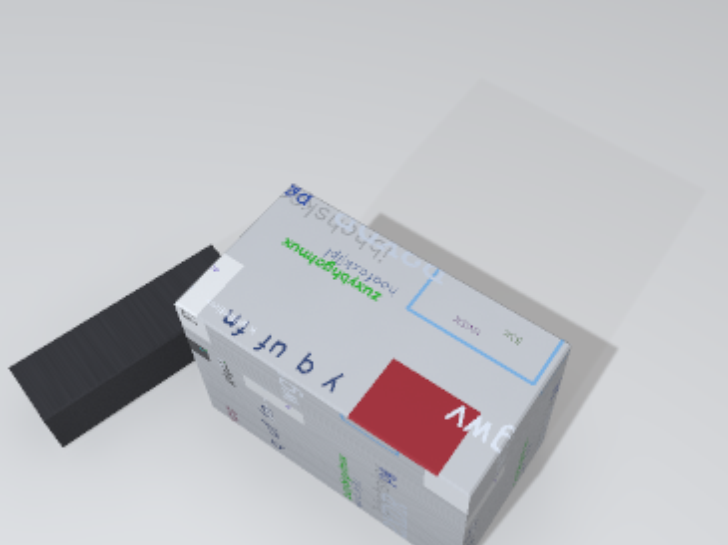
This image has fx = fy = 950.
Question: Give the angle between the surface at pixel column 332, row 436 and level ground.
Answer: 90°

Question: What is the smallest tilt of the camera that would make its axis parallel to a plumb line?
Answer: 33°

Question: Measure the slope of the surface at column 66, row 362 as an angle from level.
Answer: 0°

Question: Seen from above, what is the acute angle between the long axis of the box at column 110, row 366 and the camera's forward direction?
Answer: 55°

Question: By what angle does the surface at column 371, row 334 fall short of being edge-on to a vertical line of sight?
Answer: 90°

